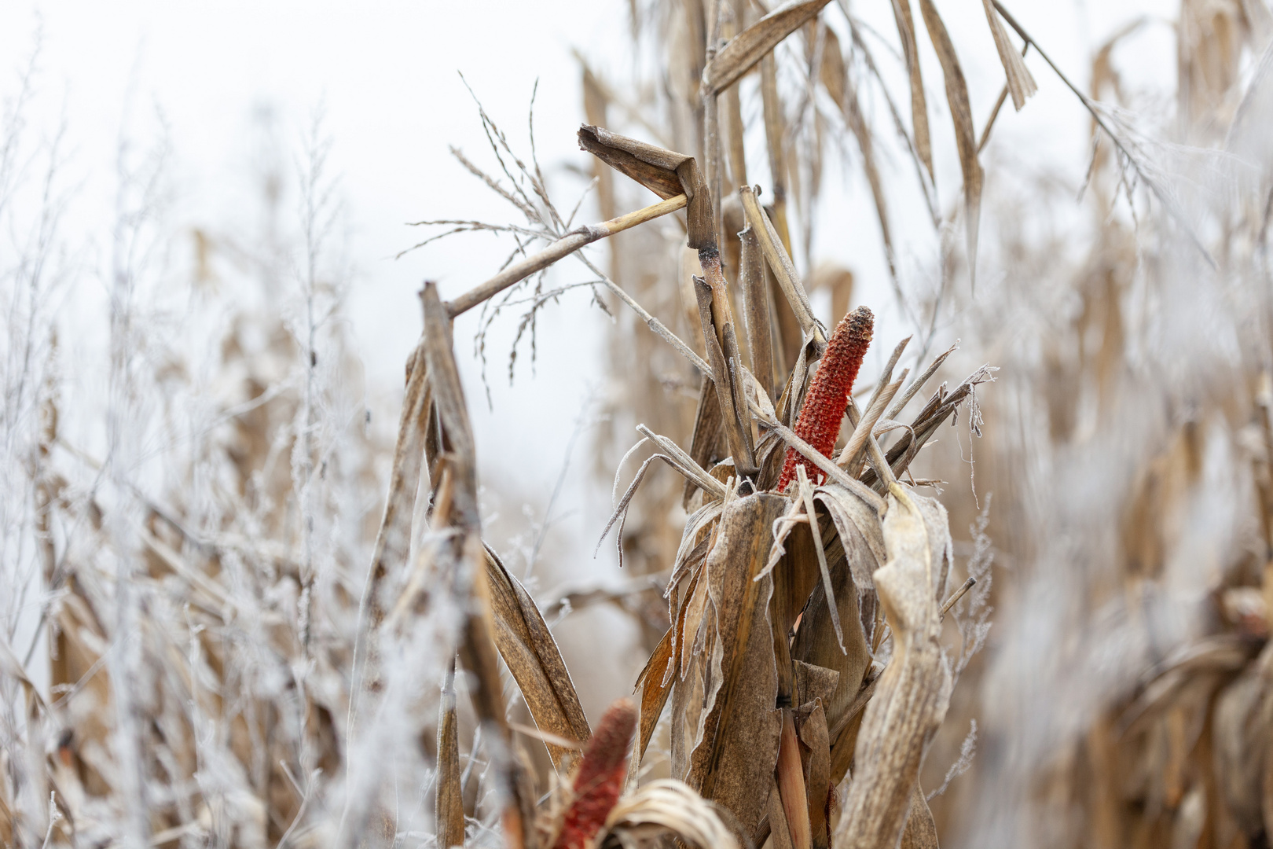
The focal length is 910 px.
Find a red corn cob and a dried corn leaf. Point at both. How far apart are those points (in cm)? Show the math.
Red corn cob: at (829, 392), depth ≈ 60.0 cm
Dried corn leaf: at (741, 666), depth ≈ 59.4 cm
Difference across the image ≈ 18.8 cm
Depth difference = 60.0 - 59.4 = 0.6 cm
Distance = sqrt(difference across the image^2 + depth difference^2) = sqrt(18.8^2 + 0.6^2) = 18.8 cm
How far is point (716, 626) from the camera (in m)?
0.575
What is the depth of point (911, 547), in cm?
51.8
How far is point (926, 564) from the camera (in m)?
0.511
